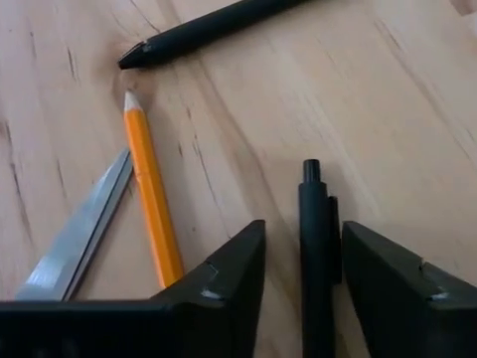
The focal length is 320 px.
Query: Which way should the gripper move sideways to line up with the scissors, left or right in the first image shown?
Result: Left
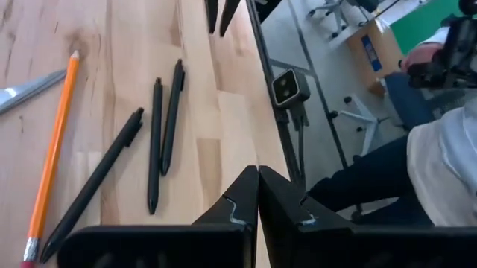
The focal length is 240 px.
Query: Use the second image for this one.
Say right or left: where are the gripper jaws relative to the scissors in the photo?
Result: Right
